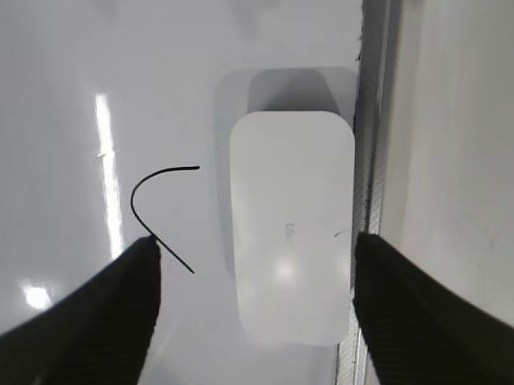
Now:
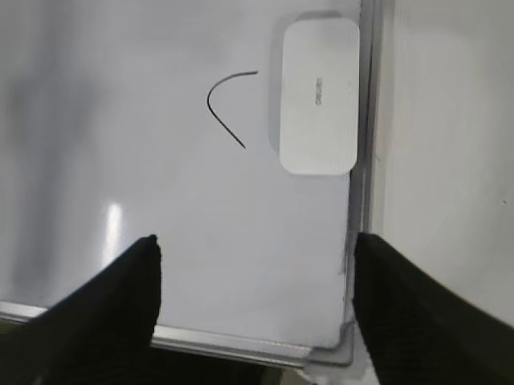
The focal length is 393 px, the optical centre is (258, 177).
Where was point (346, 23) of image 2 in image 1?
[332, 122]
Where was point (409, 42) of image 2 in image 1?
[437, 130]
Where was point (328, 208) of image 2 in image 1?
[310, 357]
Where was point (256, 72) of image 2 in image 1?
[197, 167]
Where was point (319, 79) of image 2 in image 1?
[289, 215]
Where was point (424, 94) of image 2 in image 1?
[453, 214]
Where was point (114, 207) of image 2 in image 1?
hidden
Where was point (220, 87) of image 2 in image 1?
[147, 184]
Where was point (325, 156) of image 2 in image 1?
[303, 322]
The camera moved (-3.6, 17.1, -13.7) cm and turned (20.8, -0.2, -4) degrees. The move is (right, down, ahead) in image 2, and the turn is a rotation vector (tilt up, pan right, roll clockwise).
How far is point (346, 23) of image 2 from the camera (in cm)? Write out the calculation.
Same point in image 1: (332, 122)
Lens distortion: small
Without the rotation = (332, 122) rotated by (-20.8, 0.2, 4) degrees = (333, 272)
Shift in y = 272 - 23 = 249 px
Pixels from centre = 272 - 177 = 95 px
Depth = (focal length · move down - pixels from centre · move ahead) / shift = (393 · 17.1 - 95 · (-13.7)) / 249 = (6720.3 - (-1301.5)) / 249 = 8021.8 / 249 = 32.2 cm
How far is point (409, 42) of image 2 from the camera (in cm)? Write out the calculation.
Same point in image 1: (437, 130)
Lens distortion: small
Without the rotation = (437, 130) rotated by (-20.8, 0.2, 4) degrees = (442, 288)
Shift in y = 288 - 42 = 246 px
Pixels from centre = 288 - 177 = 111 px
Depth = (focal length · move down - pixels from centre · move ahead) / shift = (393 · 17.1 - 111 · (-13.7)) / 246 = (6720.3 - (-1520.7)) / 246 = 8241 / 246 = 33.5 cm
